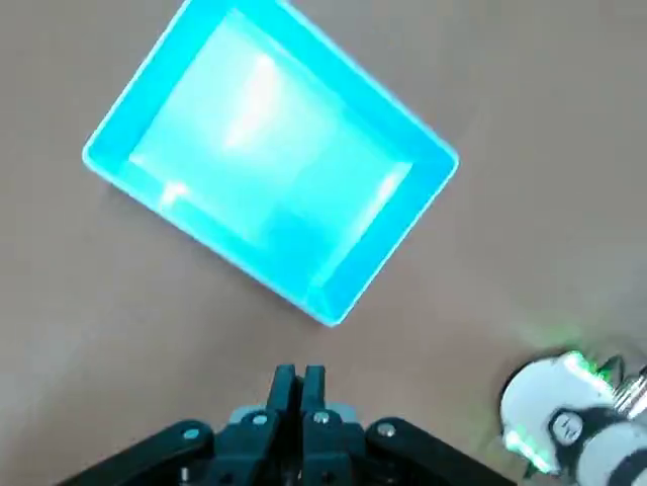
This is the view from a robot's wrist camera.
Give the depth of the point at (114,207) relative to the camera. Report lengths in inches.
18.9 in
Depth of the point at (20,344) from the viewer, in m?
0.493 m
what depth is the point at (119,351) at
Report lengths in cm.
51.6 cm
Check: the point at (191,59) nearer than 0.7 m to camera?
yes
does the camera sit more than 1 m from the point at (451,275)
no
